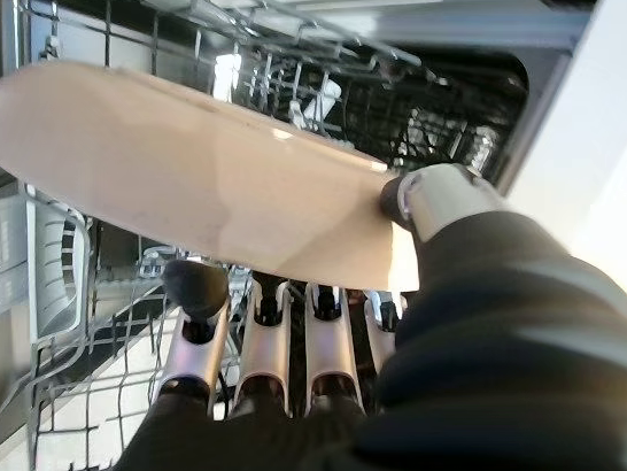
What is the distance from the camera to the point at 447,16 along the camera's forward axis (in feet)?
0.928

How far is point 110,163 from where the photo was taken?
0.099m

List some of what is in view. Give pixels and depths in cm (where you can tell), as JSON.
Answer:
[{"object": "plate", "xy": [194, 184], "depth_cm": 10.2}, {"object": "rack", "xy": [148, 326]}]

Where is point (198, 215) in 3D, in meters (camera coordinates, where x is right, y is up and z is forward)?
(-0.034, 0.006, 0.102)

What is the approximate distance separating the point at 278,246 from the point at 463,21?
0.869 ft

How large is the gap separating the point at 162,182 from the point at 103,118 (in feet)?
0.081

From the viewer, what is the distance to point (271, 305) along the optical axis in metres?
0.121

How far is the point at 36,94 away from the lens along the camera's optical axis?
0.098m

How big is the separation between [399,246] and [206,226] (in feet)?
0.195

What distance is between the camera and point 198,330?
10.6cm

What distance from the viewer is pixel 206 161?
102 mm

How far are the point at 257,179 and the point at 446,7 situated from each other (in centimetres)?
26.8

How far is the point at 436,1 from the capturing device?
284 millimetres

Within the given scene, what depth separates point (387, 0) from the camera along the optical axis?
321 mm

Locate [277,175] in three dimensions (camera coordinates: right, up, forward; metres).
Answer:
(-0.011, 0.018, 0.105)
